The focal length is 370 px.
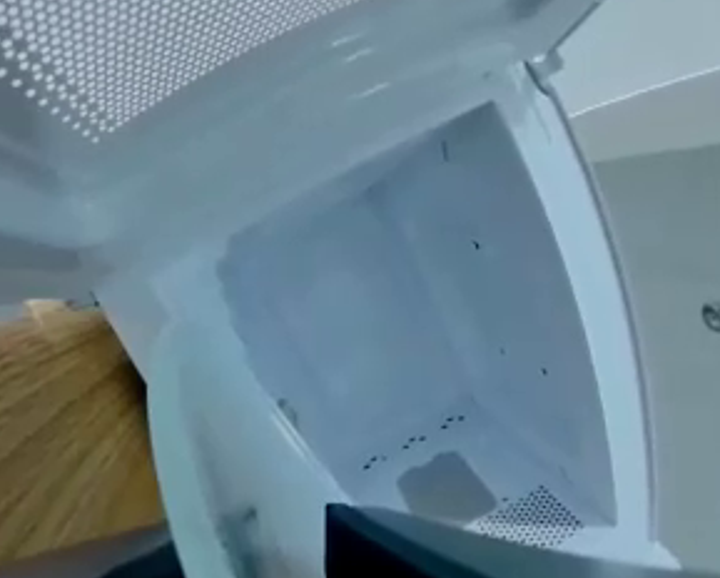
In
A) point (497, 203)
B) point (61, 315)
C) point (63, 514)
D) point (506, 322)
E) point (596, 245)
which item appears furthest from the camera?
point (506, 322)

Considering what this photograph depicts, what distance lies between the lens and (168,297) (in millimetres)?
148

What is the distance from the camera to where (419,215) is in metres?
0.355

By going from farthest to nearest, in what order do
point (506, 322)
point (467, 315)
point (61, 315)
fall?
point (467, 315)
point (506, 322)
point (61, 315)

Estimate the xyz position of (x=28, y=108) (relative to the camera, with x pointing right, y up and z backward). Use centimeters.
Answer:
(-5.9, 3.6, -5.0)

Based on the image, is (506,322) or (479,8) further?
(506,322)

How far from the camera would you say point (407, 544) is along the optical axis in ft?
0.230

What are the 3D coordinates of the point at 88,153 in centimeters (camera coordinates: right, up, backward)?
(-6.2, 3.4, -7.2)

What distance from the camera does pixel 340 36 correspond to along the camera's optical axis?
8.9cm

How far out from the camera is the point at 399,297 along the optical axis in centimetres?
41.1

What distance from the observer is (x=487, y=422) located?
387 millimetres

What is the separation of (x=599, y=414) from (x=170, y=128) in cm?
24.9

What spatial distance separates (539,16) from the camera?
113mm

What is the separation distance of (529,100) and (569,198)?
49 millimetres

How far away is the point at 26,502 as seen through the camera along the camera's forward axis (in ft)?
0.237

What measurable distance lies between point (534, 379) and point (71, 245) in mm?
327

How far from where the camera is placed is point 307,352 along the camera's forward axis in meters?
0.409

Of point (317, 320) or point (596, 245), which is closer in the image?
point (596, 245)

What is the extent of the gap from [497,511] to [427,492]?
7.6cm

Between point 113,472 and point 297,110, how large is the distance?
0.150 metres

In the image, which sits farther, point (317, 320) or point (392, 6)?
point (317, 320)

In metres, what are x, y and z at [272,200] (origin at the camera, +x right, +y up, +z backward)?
(-0.035, 0.038, -0.153)
